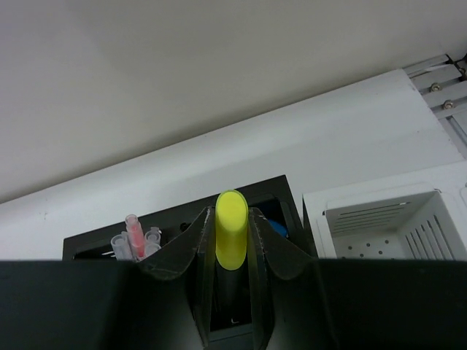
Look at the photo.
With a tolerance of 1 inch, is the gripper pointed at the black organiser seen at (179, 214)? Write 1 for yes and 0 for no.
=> 0
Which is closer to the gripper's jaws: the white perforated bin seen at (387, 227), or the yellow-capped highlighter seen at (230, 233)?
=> yellow-capped highlighter
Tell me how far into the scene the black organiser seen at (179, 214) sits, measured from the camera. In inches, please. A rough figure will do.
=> 9
